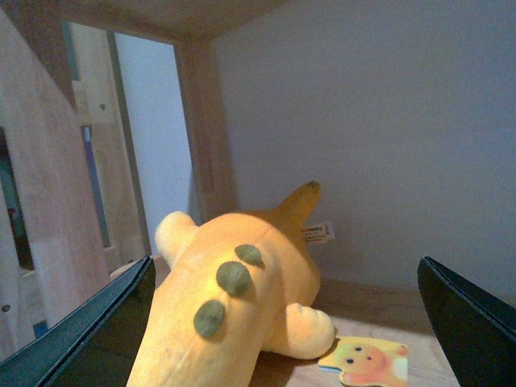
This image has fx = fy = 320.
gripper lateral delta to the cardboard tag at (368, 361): right: 89 millimeters
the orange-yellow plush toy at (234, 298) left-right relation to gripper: left
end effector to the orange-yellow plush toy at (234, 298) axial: 85 millimeters
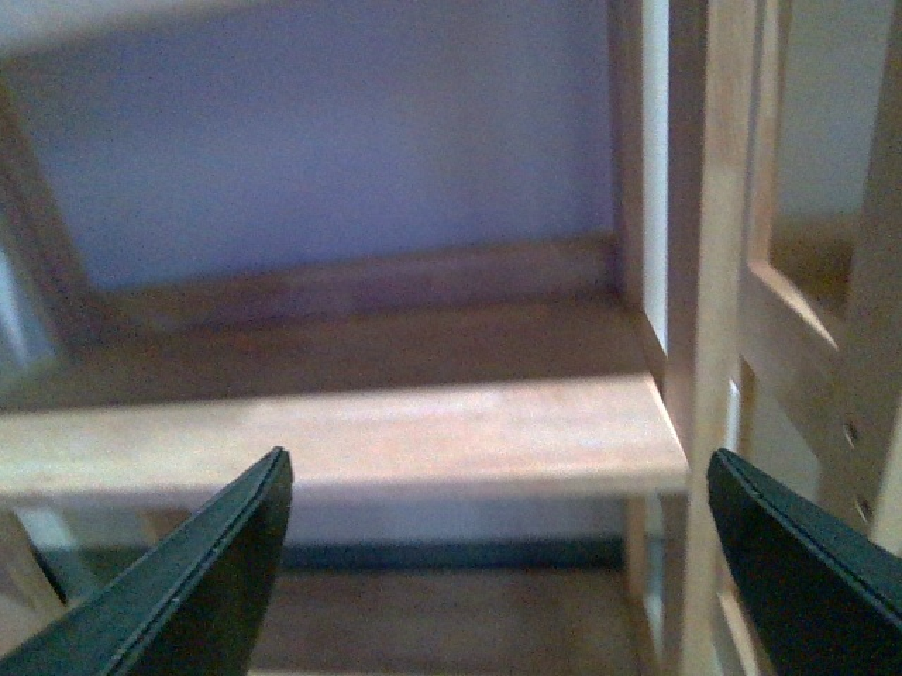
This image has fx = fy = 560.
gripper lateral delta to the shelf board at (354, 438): left: 79 millimeters
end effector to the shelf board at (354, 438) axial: 240 millimeters
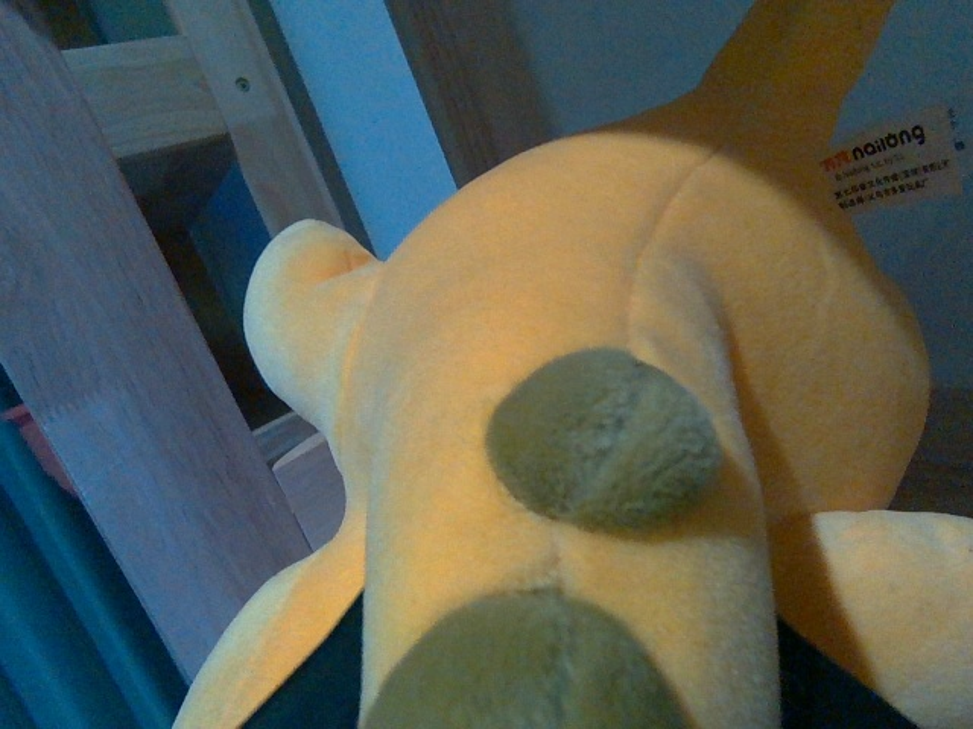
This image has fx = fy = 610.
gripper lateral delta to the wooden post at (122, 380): left: 157 millimeters
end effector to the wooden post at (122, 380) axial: 134 millimeters
